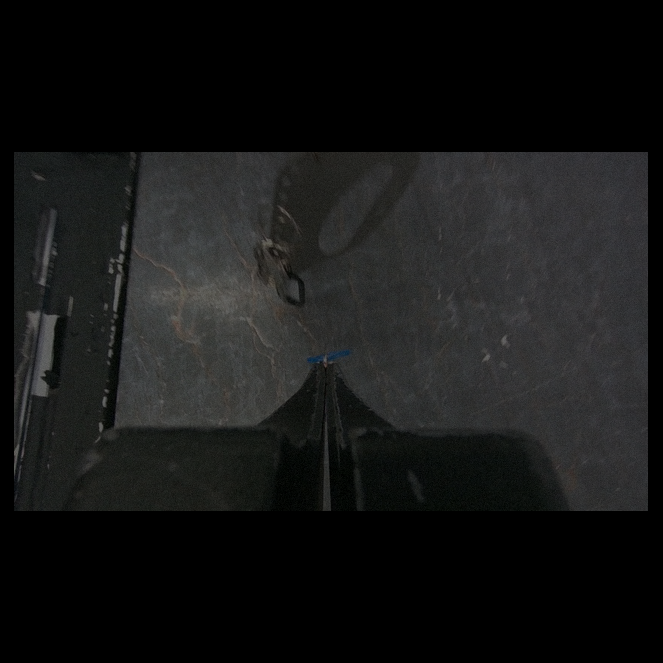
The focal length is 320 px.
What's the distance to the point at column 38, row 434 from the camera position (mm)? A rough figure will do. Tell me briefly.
Somewhere near 264mm.
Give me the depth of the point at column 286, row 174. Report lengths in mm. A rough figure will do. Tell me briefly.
It's about 315mm away.
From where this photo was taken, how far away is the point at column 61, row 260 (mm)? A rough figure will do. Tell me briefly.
That's 285mm.
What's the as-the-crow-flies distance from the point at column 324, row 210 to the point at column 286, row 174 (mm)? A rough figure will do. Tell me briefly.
My estimate is 52mm.
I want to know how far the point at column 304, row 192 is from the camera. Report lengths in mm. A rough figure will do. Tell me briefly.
The camera is 314mm from the point at column 304, row 192.
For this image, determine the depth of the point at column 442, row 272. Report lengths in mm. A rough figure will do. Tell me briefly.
It's roughly 313mm from the lens.
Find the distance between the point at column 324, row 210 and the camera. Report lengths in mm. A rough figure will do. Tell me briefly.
313mm or so.
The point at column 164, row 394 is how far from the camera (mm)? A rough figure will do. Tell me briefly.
I'd estimate 277mm.
